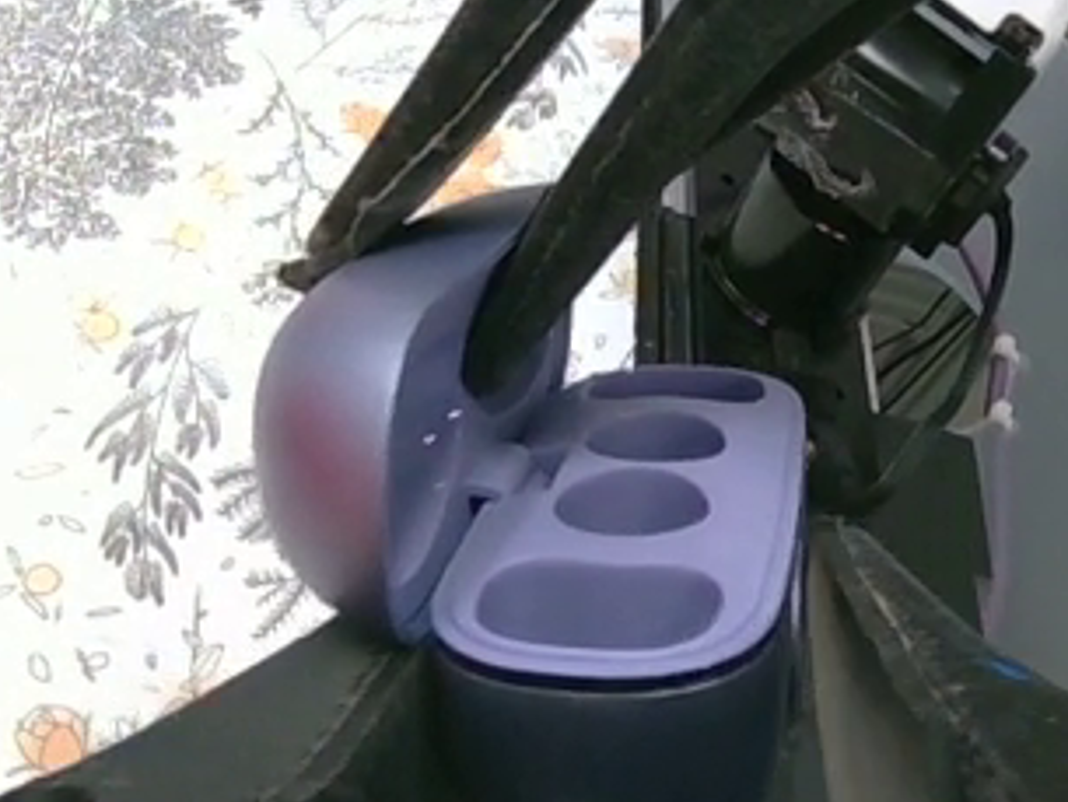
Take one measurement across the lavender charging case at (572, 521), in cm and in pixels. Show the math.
Actual size: about 5.3 cm
Endpoints: (378, 250), (765, 791)
Apparent size = sqrt((765 - 378)^2 + (791 - 250)^2) = 665 px
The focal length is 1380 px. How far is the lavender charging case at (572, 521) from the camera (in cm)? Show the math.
Distance = focal length * actual size / apparent size = 1380 * 5.3 / 665 = 11.0 cm
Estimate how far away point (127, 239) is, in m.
0.447
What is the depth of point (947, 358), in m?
0.558
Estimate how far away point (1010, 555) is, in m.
0.512
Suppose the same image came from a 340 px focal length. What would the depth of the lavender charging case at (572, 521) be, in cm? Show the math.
Distance = focal length * actual size / apparent size = 340 * 5.3 / 665 = 2.7 cm
